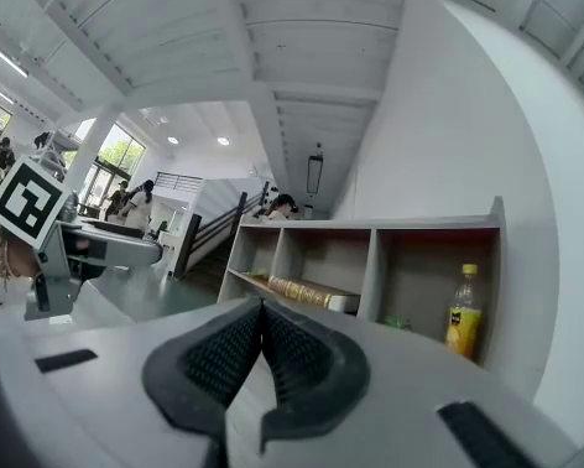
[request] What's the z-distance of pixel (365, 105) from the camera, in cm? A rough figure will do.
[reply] about 168 centimetres
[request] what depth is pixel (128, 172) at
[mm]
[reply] about 4058 millimetres
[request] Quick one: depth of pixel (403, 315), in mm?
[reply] about 427 millimetres
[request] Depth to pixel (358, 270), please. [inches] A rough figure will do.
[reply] about 22 inches
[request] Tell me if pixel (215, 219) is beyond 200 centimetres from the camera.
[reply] yes
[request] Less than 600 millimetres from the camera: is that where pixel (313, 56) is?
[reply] no
